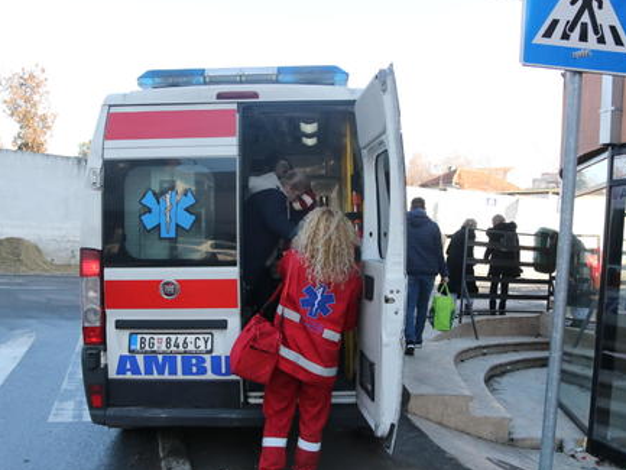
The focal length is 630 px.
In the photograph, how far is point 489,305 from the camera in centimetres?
1068

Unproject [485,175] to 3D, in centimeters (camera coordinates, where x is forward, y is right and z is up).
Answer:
(4755, 1294, 447)

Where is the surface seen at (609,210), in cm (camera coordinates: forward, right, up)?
(530, 247, 21)

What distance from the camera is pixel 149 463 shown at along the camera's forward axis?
14.0ft

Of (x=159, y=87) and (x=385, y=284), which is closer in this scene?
(x=385, y=284)

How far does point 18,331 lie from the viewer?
8.55 meters

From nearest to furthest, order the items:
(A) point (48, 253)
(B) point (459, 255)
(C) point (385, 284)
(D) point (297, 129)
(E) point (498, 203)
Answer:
(C) point (385, 284) → (D) point (297, 129) → (B) point (459, 255) → (A) point (48, 253) → (E) point (498, 203)

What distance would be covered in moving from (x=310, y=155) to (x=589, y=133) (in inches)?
114

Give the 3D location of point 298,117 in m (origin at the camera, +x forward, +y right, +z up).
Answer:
(5.25, -0.12, 0.98)

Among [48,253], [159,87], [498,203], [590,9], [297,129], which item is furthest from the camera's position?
[498,203]

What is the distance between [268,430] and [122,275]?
1353mm

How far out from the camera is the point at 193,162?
407cm

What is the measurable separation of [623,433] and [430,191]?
1957cm

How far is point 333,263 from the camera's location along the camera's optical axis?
3.61 m

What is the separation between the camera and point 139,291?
402 centimetres

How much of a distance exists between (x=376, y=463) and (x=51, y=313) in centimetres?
769

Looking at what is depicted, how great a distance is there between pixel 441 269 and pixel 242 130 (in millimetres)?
3813

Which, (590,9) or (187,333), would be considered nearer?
(590,9)

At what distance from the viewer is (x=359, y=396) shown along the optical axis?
424 centimetres

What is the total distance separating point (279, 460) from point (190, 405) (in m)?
0.82

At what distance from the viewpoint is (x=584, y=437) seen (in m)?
5.67

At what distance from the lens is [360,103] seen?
13.3 feet

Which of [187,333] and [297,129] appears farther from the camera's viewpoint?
[297,129]
